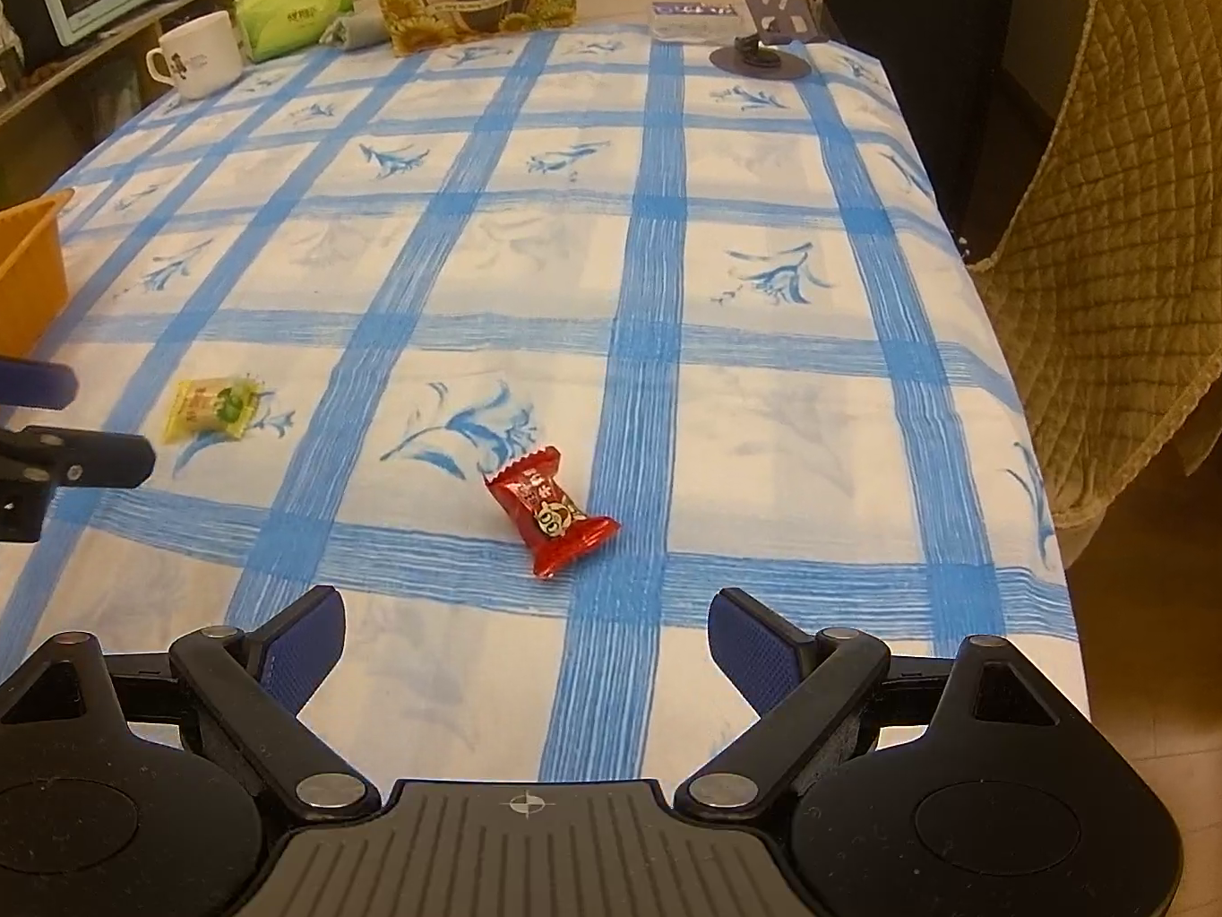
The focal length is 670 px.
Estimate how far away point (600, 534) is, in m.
0.209
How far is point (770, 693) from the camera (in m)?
0.099
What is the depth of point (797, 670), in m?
0.090
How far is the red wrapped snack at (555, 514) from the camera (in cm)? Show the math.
True size: about 3.7 cm
Edges: (520, 458), (581, 557)
Size in pixels = sqrt((581 - 520)^2 + (557 - 458)^2) = 116 px
Distance = focal length * true size / size in pixels = 670 * 3.7 / 116 = 21.4 cm
